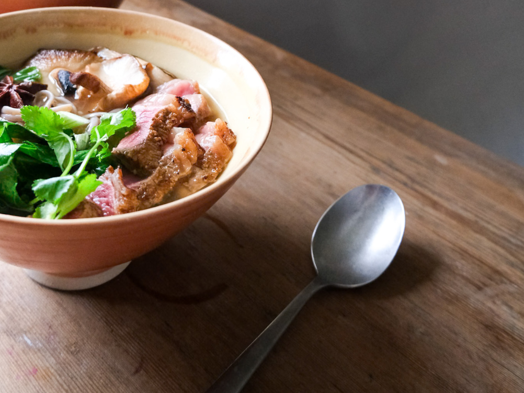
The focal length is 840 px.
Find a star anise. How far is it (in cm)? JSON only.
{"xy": [10, 95], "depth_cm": 41.1}
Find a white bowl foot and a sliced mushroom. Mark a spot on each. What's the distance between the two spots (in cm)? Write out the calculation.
White bowl foot: pixel (75, 281), depth ≈ 37.7 cm
Sliced mushroom: pixel (91, 78), depth ≈ 42.3 cm
Offset across the image ≈ 9.1 cm
Depth offset = 42.3 - 37.7 = 4.6 cm
Straight-line distance = √(offset across the image² + depth offset²) = √(9.1² + 4.6²) = 10.2 cm
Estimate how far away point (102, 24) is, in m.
0.457
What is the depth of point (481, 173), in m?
0.482
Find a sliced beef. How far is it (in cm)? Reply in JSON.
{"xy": [151, 186], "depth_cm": 37.2}
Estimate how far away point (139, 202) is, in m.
0.363
